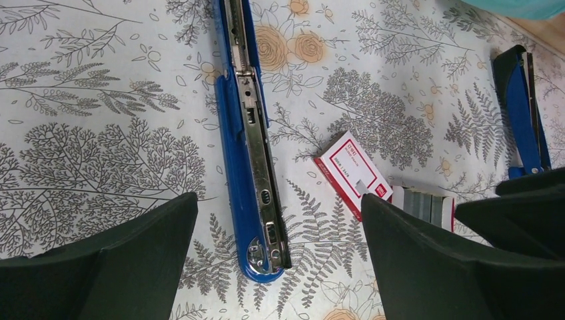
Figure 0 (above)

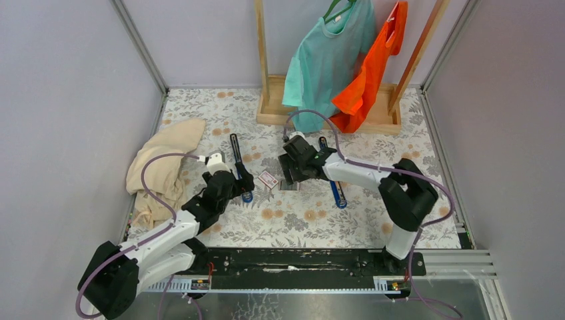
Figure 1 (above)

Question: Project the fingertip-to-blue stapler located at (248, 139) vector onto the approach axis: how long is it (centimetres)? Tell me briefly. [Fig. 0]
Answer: 5.1 cm ahead.

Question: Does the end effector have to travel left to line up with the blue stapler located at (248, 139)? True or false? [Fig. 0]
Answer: true

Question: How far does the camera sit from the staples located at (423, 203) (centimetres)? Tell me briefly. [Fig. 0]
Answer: 26.6 cm from the camera.

